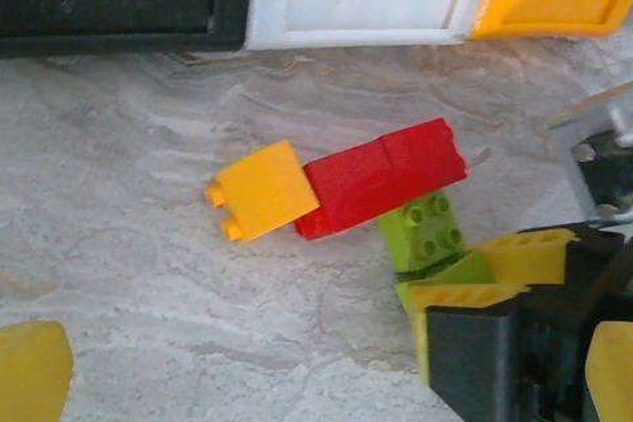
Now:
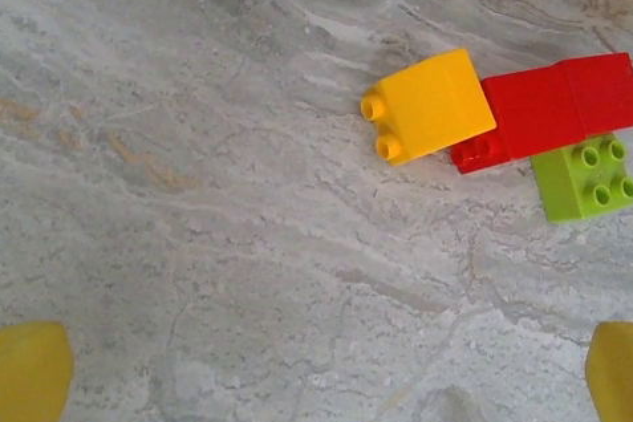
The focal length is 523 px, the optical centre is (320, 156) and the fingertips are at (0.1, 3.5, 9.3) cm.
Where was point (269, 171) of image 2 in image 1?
[121, 265]
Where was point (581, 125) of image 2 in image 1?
[402, 191]
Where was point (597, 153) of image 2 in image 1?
[423, 210]
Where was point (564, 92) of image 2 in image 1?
[383, 164]
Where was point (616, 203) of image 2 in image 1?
[444, 251]
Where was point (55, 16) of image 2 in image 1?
out of view
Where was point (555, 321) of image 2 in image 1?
[404, 359]
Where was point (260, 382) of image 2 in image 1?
out of view
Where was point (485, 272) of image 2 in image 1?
[333, 326]
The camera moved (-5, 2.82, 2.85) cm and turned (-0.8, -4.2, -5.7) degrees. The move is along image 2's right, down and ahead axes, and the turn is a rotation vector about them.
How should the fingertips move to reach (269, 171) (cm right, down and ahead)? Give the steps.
Same point in image 1: (121, 265)
Lens distortion: small
Without the rotation = (121, 265) rotated by (0.8, 4.2, 5.7) degrees = (155, 237)
Parallax in x = 155 - 269 = -114 px
Pixels from centre = 155 - 320 = -165 px
Depth = (focal length × move right - pixels from centre × move ahead) / parallax = (523 × (-5) - (-165) × 2.85) / (-114) = (-2615 - (-470.25)) / (-114) = -2144.75 / (-114) = 18.8 cm
Right of the camera = (x - centre x) × depth / focal length = (269 - 320) × 18.8 / 523 = -1.8 cm
Down from the camera = (y - centre y) × depth / focal length = (171 - 156) × 18.8 / 523 = 0.5 cm
From the fingertips = (right, down, depth) - fingertips = (-1.8, 0.5, 18.8) - (0.1, 3.5, 9.3) = (-1.9, -3.0, 9.5) cm
Between the fingers? no
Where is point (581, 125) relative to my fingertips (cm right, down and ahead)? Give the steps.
Same point in image 1: (402, 191)
Lens distortion: small
Without the rotation = (402, 191) rotated by (0.8, 4.2, 5.7) degrees = (438, 194)
Parallax in x = 438 - 581 = -143 px
Pixels from centre = 438 - 320 = 118 px
Depth = (focal length × move right - pixels from centre × move ahead) / parallax = (523 × (-5) - 118 × 2.85) / (-143) = (-2615 - 336.3) / (-143) = -2951.3 / (-143) = 20.6 cm
Right of the camera = (x - centre x) × depth / focal length = (581 - 320) × 20.6 / 523 = 10.3 cm
Down from the camera = (y - centre y) × depth / focal length = (125 - 156) × 20.6 / 523 = -1.2 cm
From the fingertips = (right, down, depth) - fingertips = (10.3, -1.2, 20.6) - (0.1, 3.5, 9.3) = (10.2, -4.7, 11.3) cm
Between the fingers? no
